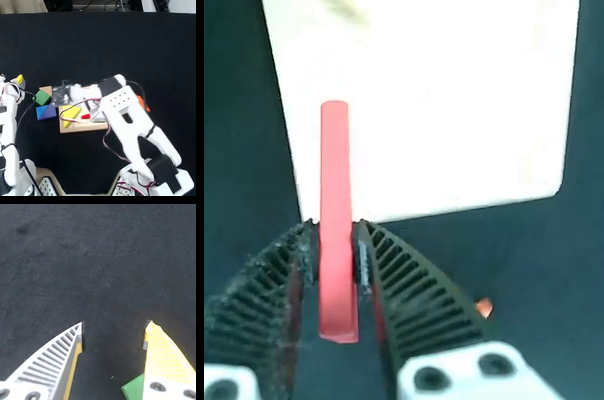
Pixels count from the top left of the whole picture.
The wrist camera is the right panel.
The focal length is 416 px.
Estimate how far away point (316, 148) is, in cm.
18.3
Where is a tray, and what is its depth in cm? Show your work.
Location: (463, 91)
Edge pixels: (280, 92), (570, 92)
Apparent size = 570 - 280 = 290 px
Physical size ≈ 13.0 cm
Distance = focal length · physical size / apparent size = 416 · 13.0 / 290 = 18.6 cm
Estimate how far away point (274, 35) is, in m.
0.164
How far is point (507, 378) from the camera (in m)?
0.075
